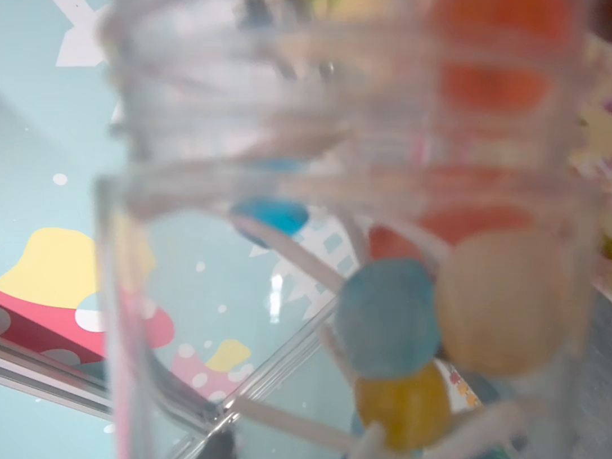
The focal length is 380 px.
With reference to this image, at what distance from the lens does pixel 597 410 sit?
7.68 inches

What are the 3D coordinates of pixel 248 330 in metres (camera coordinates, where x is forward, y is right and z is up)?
(0.151, -0.022, -0.038)

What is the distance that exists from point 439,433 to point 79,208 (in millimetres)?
455

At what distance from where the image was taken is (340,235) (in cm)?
12.7

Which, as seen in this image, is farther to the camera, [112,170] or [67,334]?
[67,334]

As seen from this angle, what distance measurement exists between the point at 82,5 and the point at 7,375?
0.37m

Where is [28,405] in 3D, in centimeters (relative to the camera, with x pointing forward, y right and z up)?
(52.3, -36.3, -21.9)

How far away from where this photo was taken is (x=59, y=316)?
19.00 inches

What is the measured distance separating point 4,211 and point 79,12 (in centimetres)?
19.9

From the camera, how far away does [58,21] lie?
0.34 metres

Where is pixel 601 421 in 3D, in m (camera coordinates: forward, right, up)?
(0.199, 0.169, -0.102)

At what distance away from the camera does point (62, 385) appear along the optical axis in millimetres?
487

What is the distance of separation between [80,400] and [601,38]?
1.999ft

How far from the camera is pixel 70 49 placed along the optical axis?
0.36 metres

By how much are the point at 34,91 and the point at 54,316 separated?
0.25m

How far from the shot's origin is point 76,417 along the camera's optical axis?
22.20 inches

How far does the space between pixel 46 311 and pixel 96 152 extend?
0.20 m

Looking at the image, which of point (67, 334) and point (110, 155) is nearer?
point (110, 155)

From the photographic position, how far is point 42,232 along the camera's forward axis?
16.77 inches

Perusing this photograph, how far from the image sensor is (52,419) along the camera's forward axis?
0.55 meters
